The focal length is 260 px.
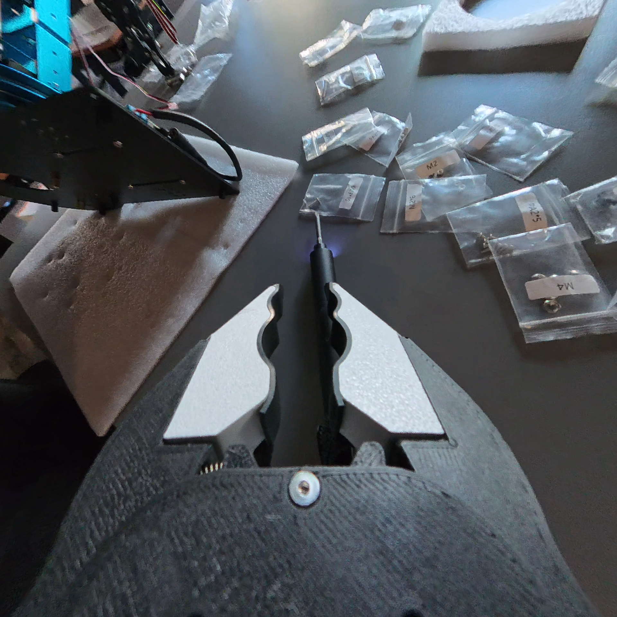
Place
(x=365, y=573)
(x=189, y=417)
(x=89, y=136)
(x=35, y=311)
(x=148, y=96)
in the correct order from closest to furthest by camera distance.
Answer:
(x=365, y=573)
(x=189, y=417)
(x=89, y=136)
(x=35, y=311)
(x=148, y=96)

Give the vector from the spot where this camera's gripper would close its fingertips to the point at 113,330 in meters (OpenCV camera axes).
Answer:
(-0.180, 0.033, 0.088)

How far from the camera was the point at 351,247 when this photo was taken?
19.0 centimetres

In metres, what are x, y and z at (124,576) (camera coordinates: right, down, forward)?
(-0.029, 0.042, 0.040)

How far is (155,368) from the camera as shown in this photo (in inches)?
8.34

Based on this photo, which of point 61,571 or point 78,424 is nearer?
point 61,571

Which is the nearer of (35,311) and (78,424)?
(78,424)

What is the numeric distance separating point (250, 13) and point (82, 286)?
0.463 metres

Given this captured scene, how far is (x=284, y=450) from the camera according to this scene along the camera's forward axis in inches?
6.14

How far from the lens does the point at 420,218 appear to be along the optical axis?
0.178 m

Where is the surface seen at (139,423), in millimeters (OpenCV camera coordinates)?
(-43, 29, 66)

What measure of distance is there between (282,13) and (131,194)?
33.4 centimetres

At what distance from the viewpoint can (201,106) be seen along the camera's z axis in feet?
1.123

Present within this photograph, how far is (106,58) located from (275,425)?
2.865 m

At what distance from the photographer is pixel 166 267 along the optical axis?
0.247m

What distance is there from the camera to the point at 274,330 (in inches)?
4.24

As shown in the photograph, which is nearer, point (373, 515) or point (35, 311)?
point (373, 515)

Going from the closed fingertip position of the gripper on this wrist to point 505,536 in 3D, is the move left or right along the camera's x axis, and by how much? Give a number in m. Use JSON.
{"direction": "right", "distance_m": 0.037}

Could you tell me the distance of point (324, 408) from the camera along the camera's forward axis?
6.05 inches

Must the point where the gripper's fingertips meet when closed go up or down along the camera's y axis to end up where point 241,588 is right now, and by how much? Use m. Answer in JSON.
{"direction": "down", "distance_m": 0.055}

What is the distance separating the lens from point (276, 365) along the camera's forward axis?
178 millimetres

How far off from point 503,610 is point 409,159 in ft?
0.736

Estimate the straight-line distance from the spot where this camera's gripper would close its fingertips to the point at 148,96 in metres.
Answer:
0.481

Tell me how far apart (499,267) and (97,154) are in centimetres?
28.4

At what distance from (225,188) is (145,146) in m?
0.073

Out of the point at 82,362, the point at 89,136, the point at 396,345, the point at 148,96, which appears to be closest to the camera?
the point at 396,345

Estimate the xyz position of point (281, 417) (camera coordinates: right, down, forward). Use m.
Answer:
(-0.017, 0.069, 0.163)
